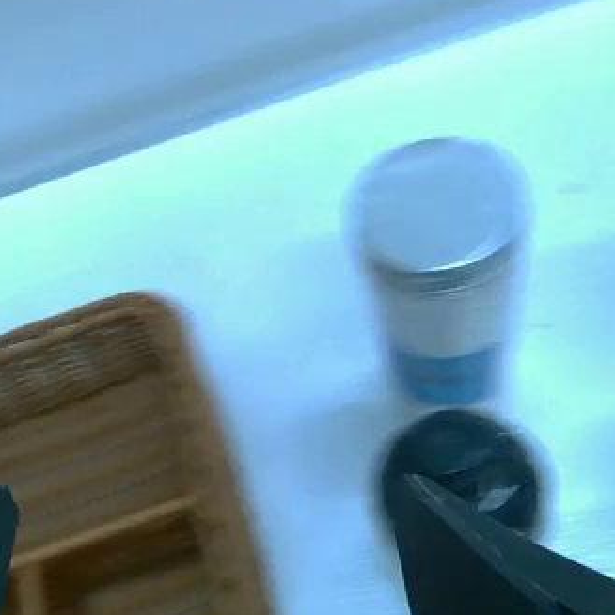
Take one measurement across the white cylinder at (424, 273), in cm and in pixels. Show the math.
Physical span ≈ 5.1 cm
Edge pixels: (369, 278), (519, 267)
Apparent span = sqrt((519 - 369)^2 + (278 - 267)^2) = 150 px
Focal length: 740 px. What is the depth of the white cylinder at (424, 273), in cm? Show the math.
Distance = focal length * physical span / apparent span = 740 * 5.1 / 150 = 25.2 cm
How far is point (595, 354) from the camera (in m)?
0.366
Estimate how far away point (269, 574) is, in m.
0.369
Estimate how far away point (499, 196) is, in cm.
24.8
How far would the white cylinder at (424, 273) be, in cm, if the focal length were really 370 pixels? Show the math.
Distance = focal length * physical span / apparent span = 370 * 5.1 / 150 = 12.6 cm
